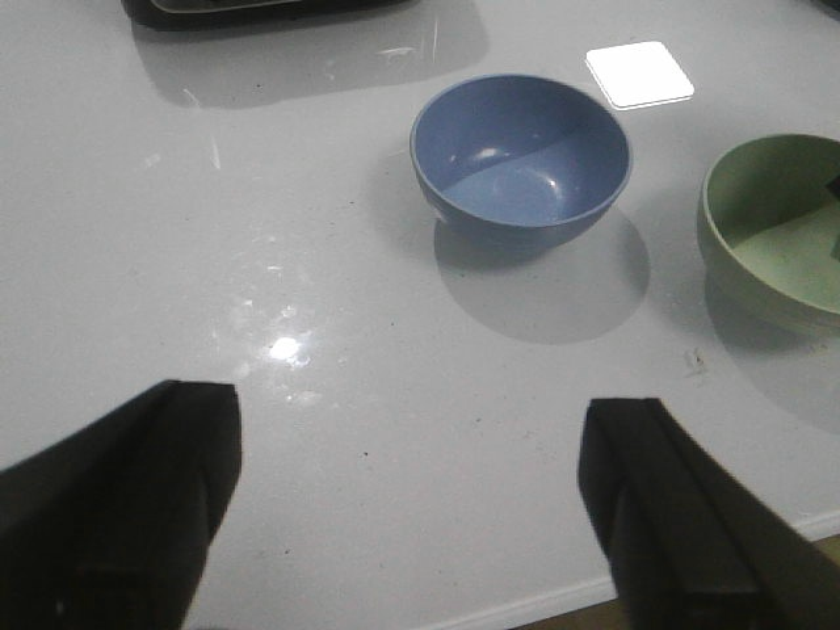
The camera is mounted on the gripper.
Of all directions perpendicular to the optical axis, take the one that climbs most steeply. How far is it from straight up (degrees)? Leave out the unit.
57
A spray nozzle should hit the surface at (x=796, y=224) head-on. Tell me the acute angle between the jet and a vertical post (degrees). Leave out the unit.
48
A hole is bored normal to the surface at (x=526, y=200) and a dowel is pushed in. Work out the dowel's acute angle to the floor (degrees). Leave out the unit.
87
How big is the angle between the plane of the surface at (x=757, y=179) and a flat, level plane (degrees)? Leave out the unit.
60
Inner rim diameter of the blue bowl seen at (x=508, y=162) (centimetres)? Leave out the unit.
12.9
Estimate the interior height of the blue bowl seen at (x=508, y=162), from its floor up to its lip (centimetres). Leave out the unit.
5.2
